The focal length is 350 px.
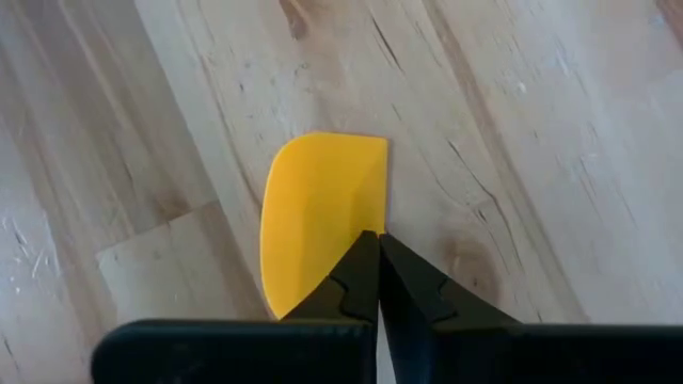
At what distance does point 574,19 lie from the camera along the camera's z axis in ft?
0.36

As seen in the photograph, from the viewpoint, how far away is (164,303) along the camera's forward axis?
0.11m

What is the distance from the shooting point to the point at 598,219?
0.11 meters

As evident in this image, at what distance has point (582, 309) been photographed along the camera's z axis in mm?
110

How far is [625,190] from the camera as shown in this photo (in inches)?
4.32

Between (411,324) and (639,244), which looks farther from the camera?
(639,244)

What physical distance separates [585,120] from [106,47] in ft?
0.51

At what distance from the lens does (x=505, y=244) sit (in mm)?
110

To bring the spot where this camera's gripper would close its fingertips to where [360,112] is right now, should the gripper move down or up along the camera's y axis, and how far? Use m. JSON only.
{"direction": "up", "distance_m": 0.045}

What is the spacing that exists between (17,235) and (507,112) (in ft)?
0.53

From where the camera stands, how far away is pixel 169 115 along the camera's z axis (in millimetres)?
109

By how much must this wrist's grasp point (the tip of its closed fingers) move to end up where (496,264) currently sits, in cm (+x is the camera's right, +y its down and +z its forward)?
(3.9, 0.3, 0.0)

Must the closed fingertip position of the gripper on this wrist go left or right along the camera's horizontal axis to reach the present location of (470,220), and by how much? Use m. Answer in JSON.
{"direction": "right", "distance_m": 0.030}

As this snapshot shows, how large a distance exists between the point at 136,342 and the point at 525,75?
121mm

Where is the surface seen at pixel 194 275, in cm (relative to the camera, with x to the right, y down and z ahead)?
(-4.8, 2.6, 11.1)

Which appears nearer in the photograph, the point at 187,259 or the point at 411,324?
the point at 411,324

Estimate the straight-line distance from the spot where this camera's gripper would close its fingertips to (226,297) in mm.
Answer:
50

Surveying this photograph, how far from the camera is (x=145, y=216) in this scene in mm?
110

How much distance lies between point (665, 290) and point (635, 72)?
0.07 m

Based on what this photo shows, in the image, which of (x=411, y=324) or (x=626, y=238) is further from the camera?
(x=626, y=238)

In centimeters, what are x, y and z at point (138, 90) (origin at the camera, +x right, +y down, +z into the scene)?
(-6.5, -3.3, 10.9)

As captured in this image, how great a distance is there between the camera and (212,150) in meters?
0.11

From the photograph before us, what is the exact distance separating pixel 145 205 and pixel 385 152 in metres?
0.08

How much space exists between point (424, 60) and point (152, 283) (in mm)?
113

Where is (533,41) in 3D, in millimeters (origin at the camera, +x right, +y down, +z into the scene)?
(60, -49, 109)
